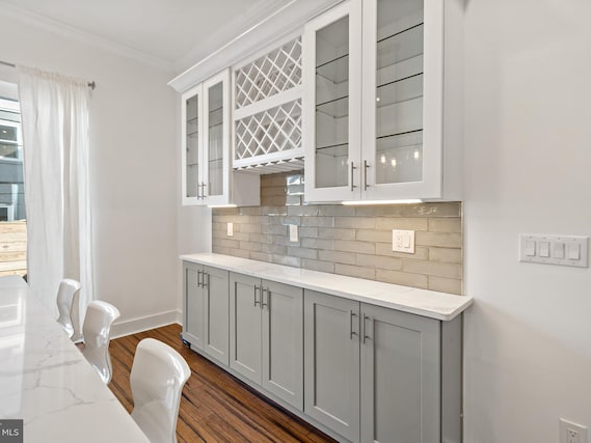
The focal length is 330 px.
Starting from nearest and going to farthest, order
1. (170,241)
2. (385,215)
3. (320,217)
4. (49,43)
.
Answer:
(385,215) → (320,217) → (49,43) → (170,241)

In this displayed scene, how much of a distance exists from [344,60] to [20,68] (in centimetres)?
267

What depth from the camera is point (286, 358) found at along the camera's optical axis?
81.5 inches

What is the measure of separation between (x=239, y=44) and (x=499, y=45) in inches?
63.7

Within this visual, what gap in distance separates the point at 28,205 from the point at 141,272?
1.19m

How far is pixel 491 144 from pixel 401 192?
48 centimetres

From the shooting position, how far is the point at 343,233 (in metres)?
2.22

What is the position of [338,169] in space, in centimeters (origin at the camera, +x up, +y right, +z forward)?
(30, 24, 192)

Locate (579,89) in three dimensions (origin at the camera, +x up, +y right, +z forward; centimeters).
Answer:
(54, 115, 140)

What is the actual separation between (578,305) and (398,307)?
0.71 meters

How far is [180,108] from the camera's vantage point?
12.3 ft

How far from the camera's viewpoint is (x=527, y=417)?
1550 mm

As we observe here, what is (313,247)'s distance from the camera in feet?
7.94

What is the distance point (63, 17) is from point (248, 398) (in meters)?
3.41

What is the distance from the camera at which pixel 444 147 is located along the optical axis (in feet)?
5.05

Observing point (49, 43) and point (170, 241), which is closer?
point (49, 43)

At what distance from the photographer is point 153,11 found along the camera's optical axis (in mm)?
2709

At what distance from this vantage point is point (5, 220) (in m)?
2.80

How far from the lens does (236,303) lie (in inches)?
96.1

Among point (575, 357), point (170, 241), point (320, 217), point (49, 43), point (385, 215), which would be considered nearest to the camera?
point (575, 357)

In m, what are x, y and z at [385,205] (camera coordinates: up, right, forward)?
(0.09, 0.53, 1.98)

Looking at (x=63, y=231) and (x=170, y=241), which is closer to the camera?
(x=63, y=231)

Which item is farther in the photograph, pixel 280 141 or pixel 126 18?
pixel 126 18
